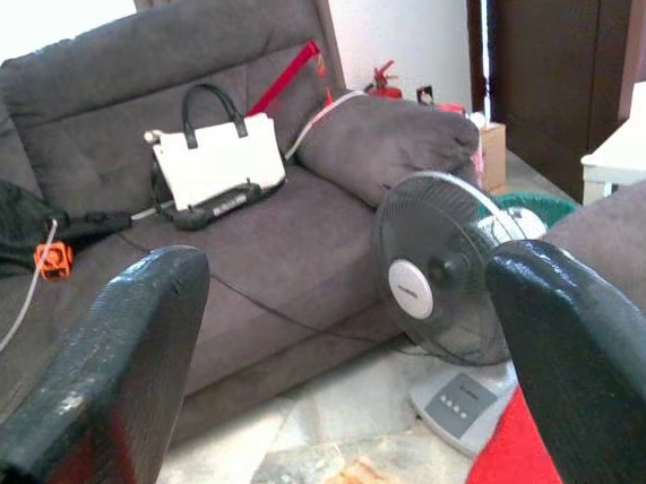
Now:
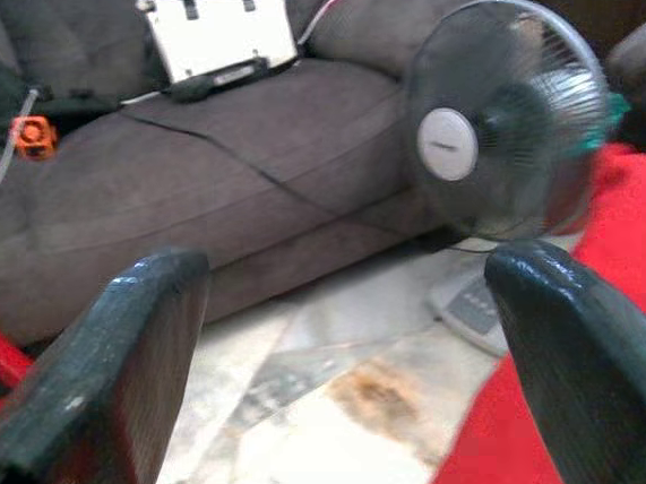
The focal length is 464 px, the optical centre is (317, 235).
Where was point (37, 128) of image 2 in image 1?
[58, 253]
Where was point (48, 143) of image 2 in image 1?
[65, 265]
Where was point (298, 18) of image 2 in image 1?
[286, 133]
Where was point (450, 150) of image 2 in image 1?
[412, 295]
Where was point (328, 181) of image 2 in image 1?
[314, 303]
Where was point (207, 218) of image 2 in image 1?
[208, 344]
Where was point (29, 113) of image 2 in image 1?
[52, 241]
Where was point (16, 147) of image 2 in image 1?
[40, 271]
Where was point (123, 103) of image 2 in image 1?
[133, 219]
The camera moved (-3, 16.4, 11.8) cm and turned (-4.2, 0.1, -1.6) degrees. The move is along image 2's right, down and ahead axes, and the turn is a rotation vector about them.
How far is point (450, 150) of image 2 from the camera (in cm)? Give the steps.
Match in image 1: (412, 295)
Lens distortion: small
Corrected for the turn = (412, 295) rotated by (4.2, -0.1, 1.6) degrees = (409, 263)
Parallax in y = 263 - 150 = 113 px
Pixels from centre = 263 - 235 = 28 px
Depth = (focal length * move down - pixels from centre * move ahead) / parallax = (464 * 16.4 - 28 * 11.8) / 113 = (7609.6 - 330.4) / 113 = 7279.2 / 113 = 64.4 cm
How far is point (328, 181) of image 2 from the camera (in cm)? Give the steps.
Match in image 1: (314, 303)
Lens distortion: small
Corrected for the turn = (314, 303) rotated by (4.2, -0.1, 1.6) degrees = (312, 268)
Parallax in y = 268 - 181 = 87 px
Pixels from centre = 268 - 235 = 33 px
Depth = (focal length * move down - pixels from centre * move ahead) / parallax = (464 * 16.4 - 33 * 11.8) / 87 = (7609.6 - 389.4) / 87 = 7220.2 / 87 = 83.0 cm
